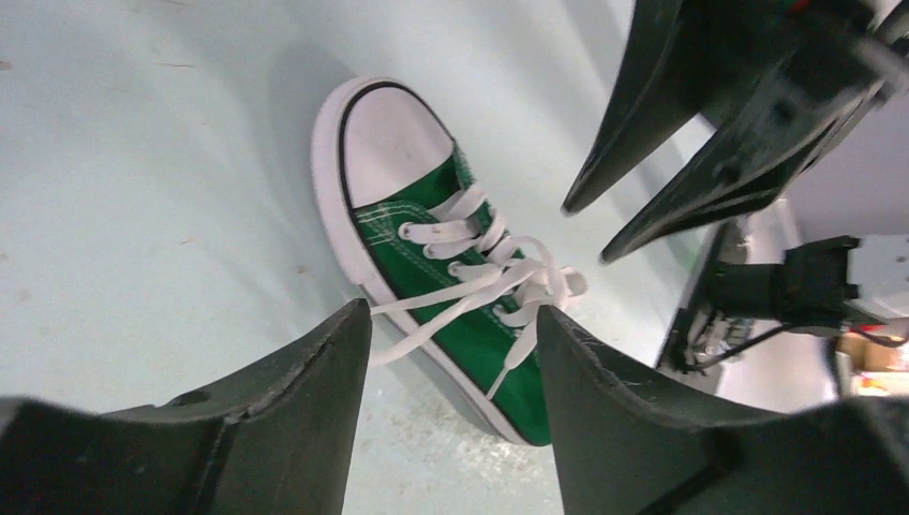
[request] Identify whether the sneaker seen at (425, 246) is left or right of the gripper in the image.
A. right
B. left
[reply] B
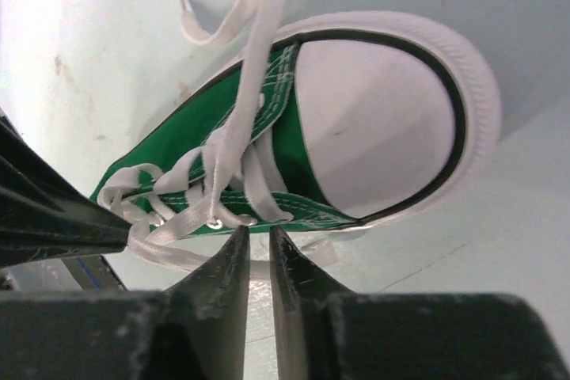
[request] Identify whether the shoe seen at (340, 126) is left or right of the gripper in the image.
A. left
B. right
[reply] B
